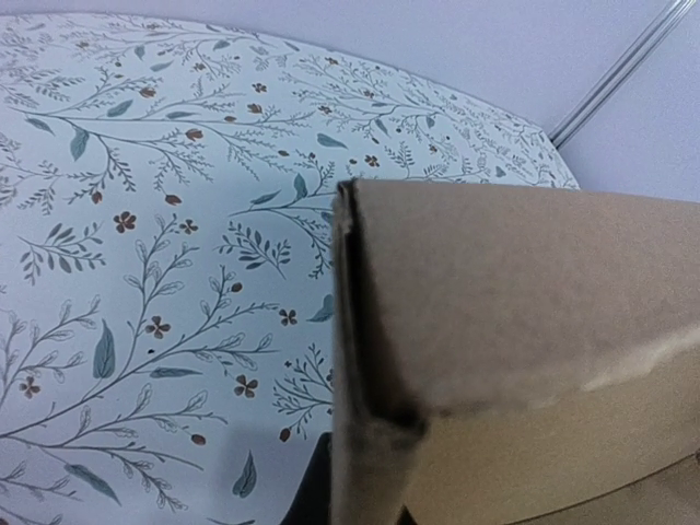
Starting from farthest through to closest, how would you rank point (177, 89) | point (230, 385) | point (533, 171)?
point (533, 171)
point (177, 89)
point (230, 385)

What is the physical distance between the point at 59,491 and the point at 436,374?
0.21 metres

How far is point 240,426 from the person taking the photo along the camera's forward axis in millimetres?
189

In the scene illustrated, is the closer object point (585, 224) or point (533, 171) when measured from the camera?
point (585, 224)

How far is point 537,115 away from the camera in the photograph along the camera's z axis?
26.08 inches

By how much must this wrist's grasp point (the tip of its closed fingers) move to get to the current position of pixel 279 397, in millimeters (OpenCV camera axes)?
(-40, 30, 115)

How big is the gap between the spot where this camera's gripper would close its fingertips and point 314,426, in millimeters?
125

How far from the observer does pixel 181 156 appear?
0.885ft

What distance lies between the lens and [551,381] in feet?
0.14

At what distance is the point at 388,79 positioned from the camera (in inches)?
19.19

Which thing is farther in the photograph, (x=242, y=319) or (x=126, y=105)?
(x=126, y=105)

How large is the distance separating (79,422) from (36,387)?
0.03 metres

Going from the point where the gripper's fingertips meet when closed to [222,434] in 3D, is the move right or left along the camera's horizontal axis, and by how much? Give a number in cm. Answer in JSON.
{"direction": "left", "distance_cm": 6.9}

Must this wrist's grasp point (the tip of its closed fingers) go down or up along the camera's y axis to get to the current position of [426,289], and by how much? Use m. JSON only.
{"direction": "up", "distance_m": 0.048}

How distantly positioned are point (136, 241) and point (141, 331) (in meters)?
0.06

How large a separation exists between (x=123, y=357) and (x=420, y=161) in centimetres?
34.5

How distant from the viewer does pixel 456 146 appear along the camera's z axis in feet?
1.51

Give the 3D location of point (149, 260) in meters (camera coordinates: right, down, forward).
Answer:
(-0.126, 0.002, 0.216)

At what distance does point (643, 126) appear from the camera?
0.54m

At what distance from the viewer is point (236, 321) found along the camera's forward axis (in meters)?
0.22

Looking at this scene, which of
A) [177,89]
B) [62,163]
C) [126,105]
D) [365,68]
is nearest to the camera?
[62,163]

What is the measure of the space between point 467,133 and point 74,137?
47.9 cm

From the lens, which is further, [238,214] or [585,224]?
[238,214]

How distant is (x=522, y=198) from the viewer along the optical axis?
71 mm

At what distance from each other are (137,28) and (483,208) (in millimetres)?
467

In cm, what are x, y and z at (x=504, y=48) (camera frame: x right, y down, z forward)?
(26.1, -34.5, 51.4)

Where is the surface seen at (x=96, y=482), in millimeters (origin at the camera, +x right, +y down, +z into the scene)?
(-128, 116, 138)
